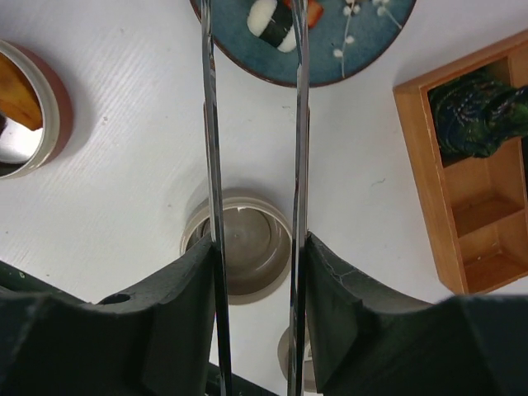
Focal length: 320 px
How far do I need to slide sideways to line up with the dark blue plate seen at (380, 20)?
right: 112 mm

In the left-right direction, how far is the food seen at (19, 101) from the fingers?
left: 192 mm

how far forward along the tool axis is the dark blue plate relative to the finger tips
~236 mm

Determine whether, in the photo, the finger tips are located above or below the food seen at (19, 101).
below

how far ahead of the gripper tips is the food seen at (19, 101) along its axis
~139 mm

